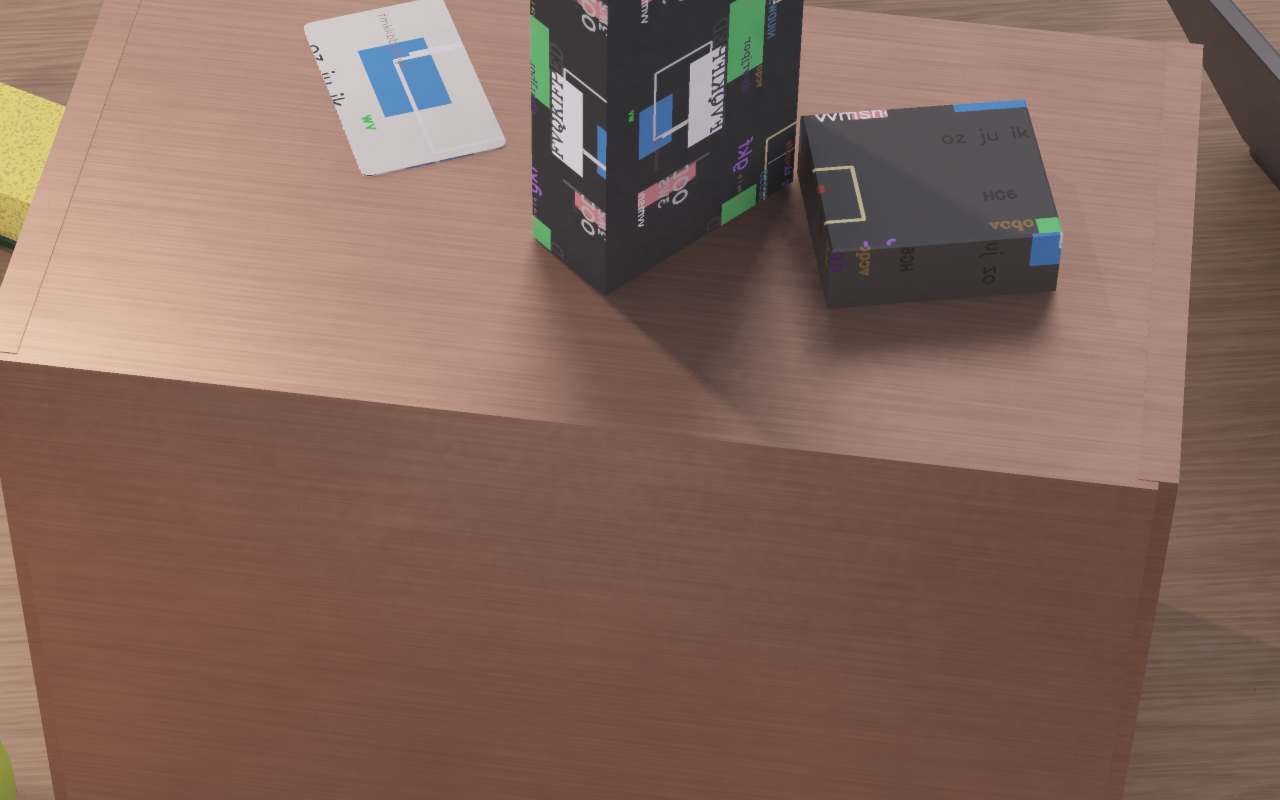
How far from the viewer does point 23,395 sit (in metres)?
1.28

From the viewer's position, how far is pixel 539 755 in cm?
138.8

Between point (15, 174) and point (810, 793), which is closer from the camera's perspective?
point (810, 793)

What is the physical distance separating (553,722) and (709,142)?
0.766 feet

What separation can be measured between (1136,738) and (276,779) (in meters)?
0.37

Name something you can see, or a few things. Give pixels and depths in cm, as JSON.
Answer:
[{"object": "box", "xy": [928, 204], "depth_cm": 128.4}]

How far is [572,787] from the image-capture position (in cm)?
140.0

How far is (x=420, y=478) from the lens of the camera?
1283mm

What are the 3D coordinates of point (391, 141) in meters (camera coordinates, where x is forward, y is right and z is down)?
(1.344, -0.090, -0.093)

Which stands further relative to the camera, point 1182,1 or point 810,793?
point 1182,1

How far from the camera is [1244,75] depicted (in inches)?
63.95

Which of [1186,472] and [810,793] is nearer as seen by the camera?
[810,793]

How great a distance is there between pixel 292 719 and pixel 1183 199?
38.2 cm

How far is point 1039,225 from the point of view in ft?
4.19

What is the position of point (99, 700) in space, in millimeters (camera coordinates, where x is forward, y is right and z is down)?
(1402, -203, 113)

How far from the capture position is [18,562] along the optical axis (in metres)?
1.35

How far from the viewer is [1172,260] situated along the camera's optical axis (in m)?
1.31

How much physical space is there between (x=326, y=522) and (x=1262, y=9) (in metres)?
0.74
